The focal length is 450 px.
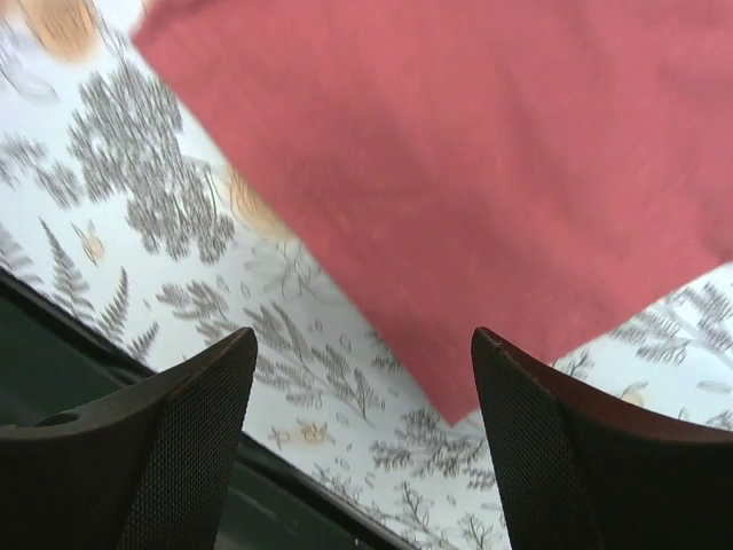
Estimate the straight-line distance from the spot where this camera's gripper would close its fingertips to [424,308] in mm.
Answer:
38

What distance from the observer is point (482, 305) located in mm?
174

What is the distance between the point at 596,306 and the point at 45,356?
0.252 m

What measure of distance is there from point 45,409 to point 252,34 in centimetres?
21.0

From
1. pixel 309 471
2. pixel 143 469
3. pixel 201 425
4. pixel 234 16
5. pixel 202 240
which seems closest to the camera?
pixel 143 469

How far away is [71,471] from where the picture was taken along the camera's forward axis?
0.190ft

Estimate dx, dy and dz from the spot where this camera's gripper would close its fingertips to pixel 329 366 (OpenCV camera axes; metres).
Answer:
(-0.015, 0.018, 0.043)

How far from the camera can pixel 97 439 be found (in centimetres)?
6.4

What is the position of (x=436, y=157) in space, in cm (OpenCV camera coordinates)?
(2.5, -4.4, 16.2)

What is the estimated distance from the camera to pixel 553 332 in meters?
0.171

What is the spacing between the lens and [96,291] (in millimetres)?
204

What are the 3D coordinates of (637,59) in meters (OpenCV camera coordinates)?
(0.087, -0.071, 0.143)

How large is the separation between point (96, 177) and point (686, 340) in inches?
9.54

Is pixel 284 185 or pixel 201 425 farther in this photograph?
pixel 284 185

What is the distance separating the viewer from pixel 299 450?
0.680 ft

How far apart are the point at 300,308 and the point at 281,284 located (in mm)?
13

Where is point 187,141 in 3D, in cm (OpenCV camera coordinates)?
(-7.1, -5.5, 17.7)

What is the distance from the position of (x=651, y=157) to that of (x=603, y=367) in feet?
0.255

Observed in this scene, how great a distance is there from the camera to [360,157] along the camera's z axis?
0.167m

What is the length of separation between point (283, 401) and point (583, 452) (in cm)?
15.0

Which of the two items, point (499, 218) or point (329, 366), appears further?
point (329, 366)

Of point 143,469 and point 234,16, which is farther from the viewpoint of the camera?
point 234,16

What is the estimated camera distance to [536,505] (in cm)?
9.3

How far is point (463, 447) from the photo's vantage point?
0.628 feet

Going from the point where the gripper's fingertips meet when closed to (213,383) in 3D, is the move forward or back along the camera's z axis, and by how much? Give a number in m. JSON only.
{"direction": "back", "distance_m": 0.041}

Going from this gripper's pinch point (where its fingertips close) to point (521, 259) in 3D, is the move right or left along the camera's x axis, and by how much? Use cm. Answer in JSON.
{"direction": "right", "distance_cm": 5.9}

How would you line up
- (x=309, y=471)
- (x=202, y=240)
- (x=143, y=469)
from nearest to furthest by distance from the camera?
1. (x=143, y=469)
2. (x=202, y=240)
3. (x=309, y=471)
